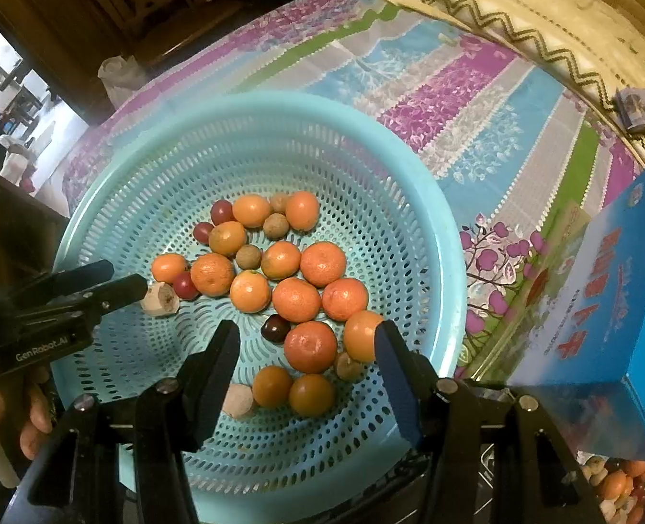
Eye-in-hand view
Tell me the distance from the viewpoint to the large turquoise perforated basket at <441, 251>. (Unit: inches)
7 inches
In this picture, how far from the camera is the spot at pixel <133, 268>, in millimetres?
282 millimetres
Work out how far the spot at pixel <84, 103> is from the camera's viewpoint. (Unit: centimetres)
89 centimetres
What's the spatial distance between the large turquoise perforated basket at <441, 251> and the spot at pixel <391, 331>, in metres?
0.08 metres
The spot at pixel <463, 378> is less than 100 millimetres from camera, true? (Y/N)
N
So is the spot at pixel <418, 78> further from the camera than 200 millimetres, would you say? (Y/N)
Y
